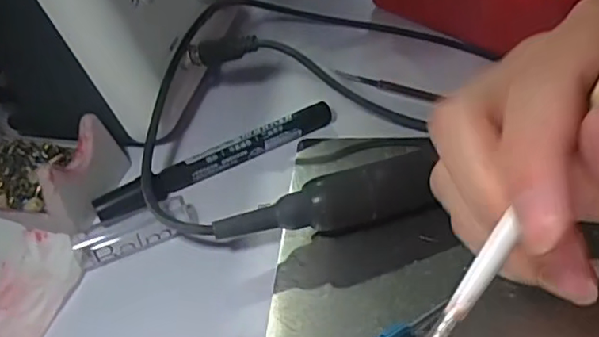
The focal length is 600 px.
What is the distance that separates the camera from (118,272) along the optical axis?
0.998ft

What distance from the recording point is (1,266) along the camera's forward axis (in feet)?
0.999

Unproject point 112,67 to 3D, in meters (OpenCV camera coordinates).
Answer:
(-0.104, -0.056, 0.331)

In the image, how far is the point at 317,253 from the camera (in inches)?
11.64

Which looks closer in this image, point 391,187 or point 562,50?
point 562,50

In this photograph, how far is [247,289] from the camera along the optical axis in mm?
287

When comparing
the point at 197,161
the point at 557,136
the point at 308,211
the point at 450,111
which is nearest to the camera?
the point at 557,136

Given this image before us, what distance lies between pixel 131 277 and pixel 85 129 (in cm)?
8.7

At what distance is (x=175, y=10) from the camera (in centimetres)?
38.4

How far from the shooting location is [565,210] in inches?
5.26

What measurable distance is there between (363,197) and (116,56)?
0.515 ft

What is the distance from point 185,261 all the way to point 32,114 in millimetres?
147

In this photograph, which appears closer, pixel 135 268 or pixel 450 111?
pixel 450 111

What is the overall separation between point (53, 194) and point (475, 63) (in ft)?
0.910

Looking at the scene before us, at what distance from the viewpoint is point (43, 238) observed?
0.310 meters

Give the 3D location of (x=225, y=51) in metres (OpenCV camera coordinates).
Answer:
(-0.045, -0.071, 0.363)

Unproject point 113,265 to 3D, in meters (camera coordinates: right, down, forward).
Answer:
(-0.094, 0.049, 0.304)

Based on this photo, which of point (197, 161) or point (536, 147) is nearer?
point (536, 147)

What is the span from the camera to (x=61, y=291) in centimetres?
29.0

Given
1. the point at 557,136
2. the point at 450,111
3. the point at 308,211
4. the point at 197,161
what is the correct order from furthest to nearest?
the point at 197,161, the point at 308,211, the point at 450,111, the point at 557,136

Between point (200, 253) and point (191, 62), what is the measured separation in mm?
126

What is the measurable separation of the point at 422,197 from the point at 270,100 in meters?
0.169

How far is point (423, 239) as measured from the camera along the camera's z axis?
296 millimetres
